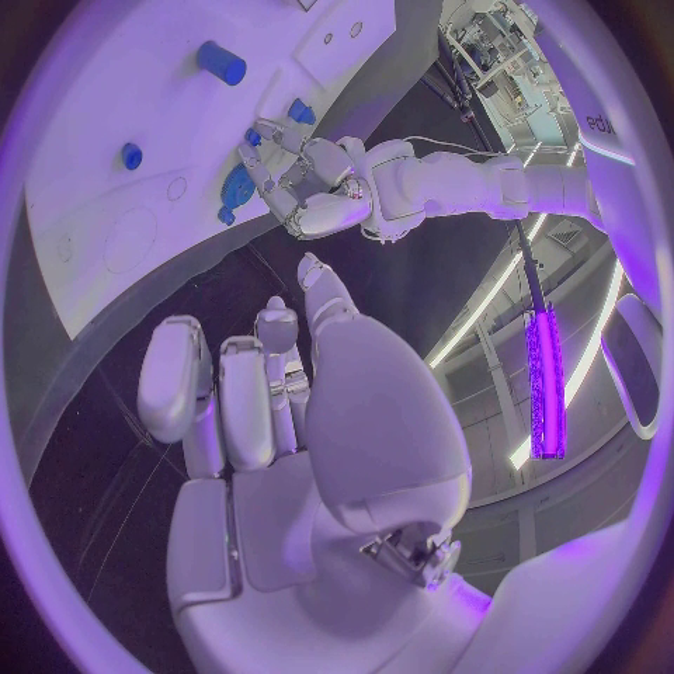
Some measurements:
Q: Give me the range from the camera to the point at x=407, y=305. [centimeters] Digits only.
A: 108.4
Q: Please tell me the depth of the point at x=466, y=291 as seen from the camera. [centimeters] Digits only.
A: 101.2
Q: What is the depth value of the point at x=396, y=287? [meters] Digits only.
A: 1.023
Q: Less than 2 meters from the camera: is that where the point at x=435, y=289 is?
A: yes
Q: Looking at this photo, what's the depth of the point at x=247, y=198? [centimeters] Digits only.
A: 23.7
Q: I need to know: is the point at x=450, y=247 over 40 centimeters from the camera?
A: yes
